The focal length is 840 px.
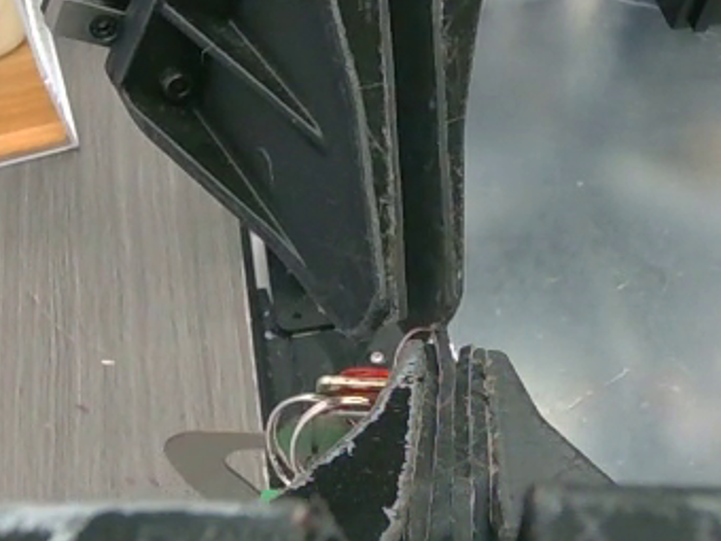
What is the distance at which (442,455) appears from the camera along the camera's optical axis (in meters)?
0.092

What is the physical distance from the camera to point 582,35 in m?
0.766

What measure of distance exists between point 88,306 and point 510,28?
1.453ft

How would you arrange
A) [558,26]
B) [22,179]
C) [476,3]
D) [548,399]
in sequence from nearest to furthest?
[476,3] < [548,399] < [22,179] < [558,26]

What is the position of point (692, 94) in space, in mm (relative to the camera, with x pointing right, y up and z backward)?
(304, 162, -729)

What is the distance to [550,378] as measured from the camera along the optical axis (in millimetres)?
585

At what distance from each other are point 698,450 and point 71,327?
44.5 centimetres

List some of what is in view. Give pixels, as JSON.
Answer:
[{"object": "keyring", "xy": [300, 423]}, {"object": "red key", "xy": [350, 382]}]

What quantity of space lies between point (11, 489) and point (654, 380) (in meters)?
0.432

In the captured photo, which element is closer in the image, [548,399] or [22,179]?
[548,399]

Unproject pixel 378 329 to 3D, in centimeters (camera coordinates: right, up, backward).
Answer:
(0.4, -1.1, -15.8)

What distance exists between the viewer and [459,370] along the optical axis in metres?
0.124

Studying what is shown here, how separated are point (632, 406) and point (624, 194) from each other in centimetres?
18.9

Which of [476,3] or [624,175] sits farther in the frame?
[624,175]

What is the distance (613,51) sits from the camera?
29.73 inches

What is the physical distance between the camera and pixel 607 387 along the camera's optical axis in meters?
0.581

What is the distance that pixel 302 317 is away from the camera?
0.607m

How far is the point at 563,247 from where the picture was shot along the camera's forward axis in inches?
25.28
